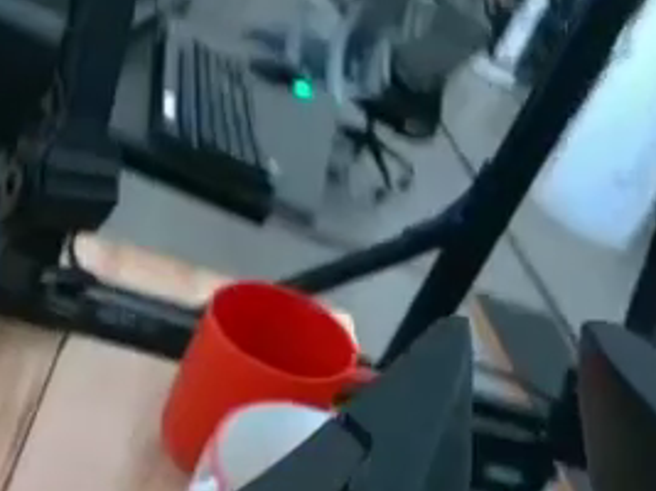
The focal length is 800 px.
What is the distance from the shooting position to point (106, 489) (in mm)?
608

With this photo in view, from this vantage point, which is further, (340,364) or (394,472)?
(340,364)

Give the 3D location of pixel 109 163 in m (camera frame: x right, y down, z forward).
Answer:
(-0.175, -0.068, 0.684)

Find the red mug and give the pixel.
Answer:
(261, 362)

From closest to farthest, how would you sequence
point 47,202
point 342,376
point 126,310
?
point 342,376 → point 47,202 → point 126,310

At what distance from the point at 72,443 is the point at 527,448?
495 mm

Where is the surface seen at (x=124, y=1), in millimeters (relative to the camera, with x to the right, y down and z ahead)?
(-159, -194, 655)

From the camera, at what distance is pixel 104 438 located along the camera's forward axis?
25.53 inches

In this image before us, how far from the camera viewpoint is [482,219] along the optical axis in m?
0.771

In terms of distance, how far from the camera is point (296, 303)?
0.617m

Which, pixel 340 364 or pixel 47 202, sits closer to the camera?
pixel 340 364

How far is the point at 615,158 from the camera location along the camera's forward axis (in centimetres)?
395.0

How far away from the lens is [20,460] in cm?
60.1

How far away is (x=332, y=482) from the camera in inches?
2.51

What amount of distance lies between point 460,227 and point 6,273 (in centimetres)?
40.4

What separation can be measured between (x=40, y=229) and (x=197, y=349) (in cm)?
21.7

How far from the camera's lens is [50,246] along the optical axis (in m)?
0.718

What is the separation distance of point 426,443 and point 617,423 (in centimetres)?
2.7
